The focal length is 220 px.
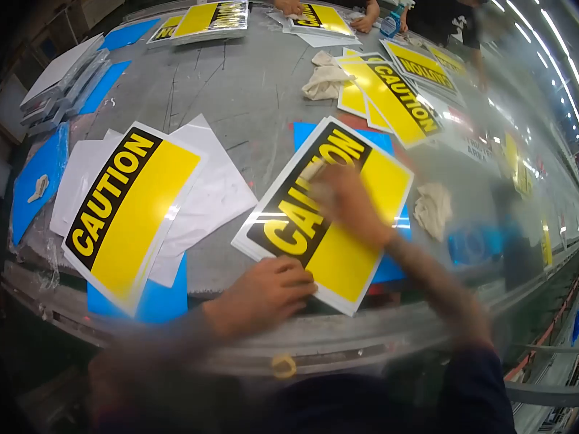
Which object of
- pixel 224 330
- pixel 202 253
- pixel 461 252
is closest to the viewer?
pixel 224 330

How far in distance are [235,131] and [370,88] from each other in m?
0.412

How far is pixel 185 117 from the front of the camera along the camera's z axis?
436 millimetres

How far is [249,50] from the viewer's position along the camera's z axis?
20.76 inches

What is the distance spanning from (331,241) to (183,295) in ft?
0.920

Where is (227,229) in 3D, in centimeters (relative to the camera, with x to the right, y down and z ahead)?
(-11.0, 2.2, 38.5)

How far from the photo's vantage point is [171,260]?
347 mm

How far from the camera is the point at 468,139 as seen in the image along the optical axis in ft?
1.892

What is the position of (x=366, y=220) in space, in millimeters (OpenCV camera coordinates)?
(126, 5, 352)

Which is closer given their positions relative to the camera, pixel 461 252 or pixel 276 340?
pixel 276 340

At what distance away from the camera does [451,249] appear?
0.441 metres

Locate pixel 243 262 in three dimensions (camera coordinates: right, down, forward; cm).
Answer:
(-7.9, 7.8, 37.1)

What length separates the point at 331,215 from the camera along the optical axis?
393 mm

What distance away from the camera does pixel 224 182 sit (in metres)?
0.407

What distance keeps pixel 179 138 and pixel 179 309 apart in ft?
1.108

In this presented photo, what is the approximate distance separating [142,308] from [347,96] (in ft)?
2.180

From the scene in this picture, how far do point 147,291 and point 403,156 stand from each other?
0.624 metres

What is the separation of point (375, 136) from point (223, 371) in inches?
23.10

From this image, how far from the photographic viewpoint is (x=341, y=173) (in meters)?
0.378

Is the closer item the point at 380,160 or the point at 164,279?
the point at 164,279

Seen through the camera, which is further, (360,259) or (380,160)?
(380,160)

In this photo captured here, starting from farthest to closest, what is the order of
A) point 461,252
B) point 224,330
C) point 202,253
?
point 461,252
point 202,253
point 224,330

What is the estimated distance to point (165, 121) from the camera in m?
0.426
